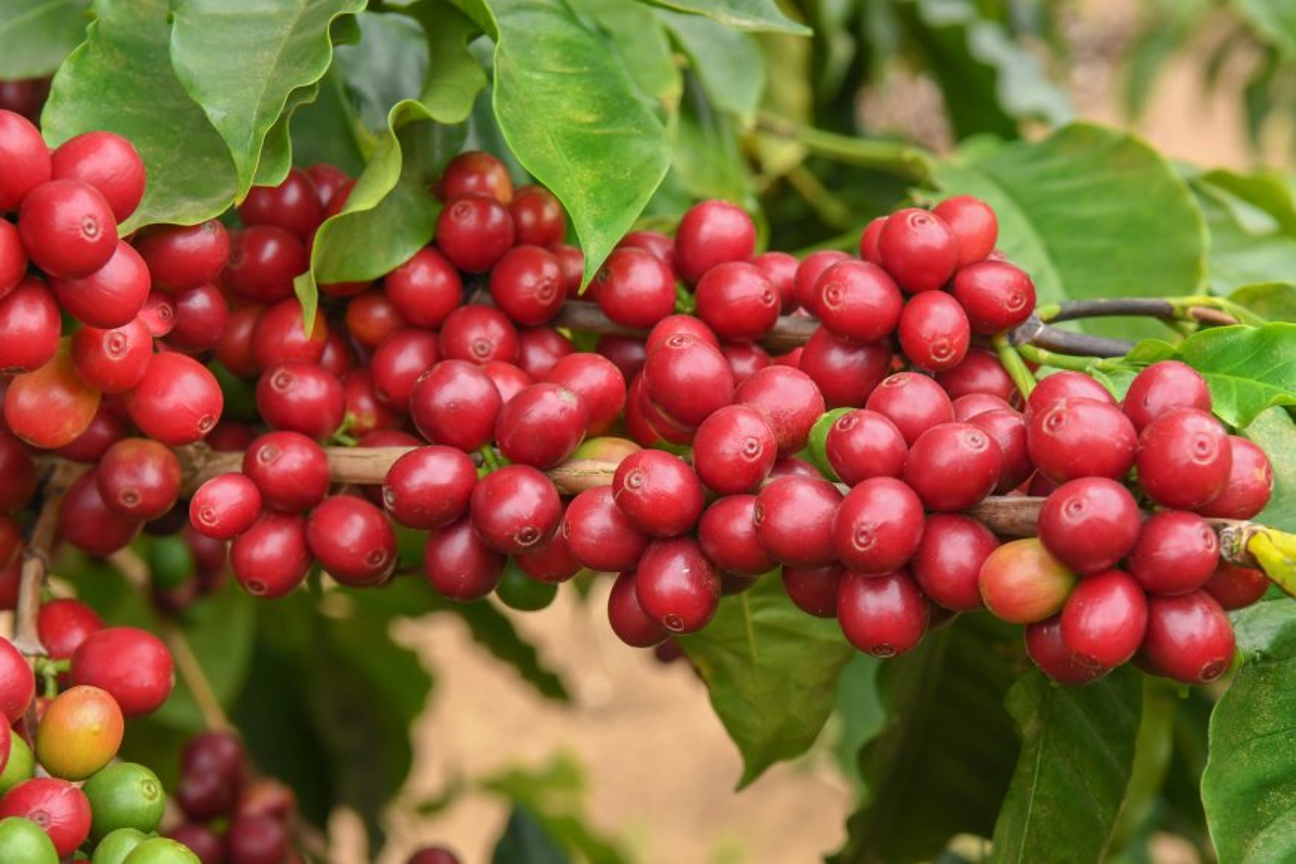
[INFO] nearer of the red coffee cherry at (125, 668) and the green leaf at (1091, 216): the red coffee cherry
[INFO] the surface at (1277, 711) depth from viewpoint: 28.5 cm
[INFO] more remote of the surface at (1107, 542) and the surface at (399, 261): the surface at (399, 261)
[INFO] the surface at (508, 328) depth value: 31.7 cm
